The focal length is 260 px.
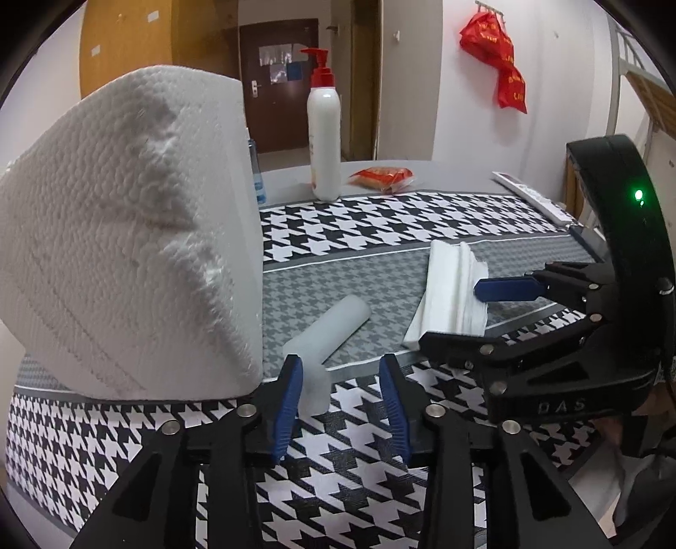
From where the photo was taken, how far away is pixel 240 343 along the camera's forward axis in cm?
11.2

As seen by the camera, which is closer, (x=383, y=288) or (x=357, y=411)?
(x=357, y=411)

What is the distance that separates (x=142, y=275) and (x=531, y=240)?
377 mm

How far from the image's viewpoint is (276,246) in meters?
0.249

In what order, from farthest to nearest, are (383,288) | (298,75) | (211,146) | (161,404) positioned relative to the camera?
(298,75)
(383,288)
(161,404)
(211,146)

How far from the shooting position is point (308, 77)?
2.563 m

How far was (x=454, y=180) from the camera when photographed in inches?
15.49

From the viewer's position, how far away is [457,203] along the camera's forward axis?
0.326 metres

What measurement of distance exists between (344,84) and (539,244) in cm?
301.6

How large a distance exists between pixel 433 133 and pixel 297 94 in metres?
2.680

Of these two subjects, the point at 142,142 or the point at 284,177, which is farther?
the point at 284,177

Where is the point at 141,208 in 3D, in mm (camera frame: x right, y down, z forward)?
(-56, -24, 55)

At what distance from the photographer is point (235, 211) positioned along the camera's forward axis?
126mm

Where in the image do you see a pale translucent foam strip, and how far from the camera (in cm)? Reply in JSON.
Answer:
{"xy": [328, 334], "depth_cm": 16.2}

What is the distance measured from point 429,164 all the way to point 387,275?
366mm

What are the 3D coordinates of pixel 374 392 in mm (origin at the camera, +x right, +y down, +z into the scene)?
(20, 58, 144)

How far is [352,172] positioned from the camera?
396 mm

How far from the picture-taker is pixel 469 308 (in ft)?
0.588
